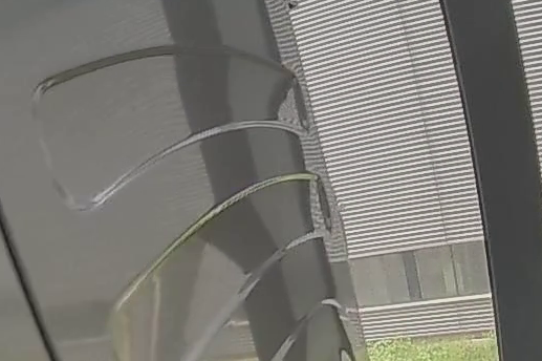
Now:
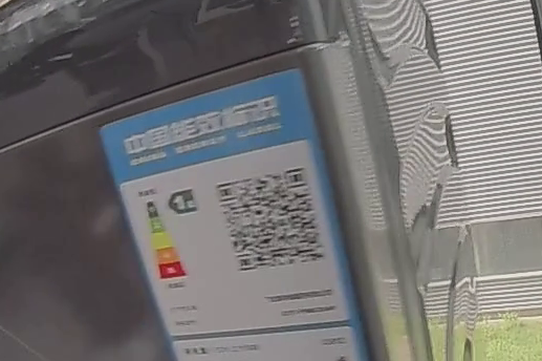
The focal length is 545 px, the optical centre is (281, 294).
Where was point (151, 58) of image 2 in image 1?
out of view
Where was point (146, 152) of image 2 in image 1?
out of view
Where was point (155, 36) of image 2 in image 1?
out of view
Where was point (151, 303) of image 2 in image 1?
out of view
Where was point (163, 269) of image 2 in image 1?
out of view
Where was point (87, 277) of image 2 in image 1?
out of view
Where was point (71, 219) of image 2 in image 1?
out of view
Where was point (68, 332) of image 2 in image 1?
out of view
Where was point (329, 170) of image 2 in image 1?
out of view
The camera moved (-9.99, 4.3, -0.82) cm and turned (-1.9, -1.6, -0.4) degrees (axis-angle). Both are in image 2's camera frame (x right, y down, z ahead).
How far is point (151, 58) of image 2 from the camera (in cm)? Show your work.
In image 1: out of view, so can't triangulate
Estimated depth ≈ 14.5 cm
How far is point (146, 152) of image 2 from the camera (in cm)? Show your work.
In image 1: out of view, so can't triangulate
Estimated depth ≈ 15.9 cm
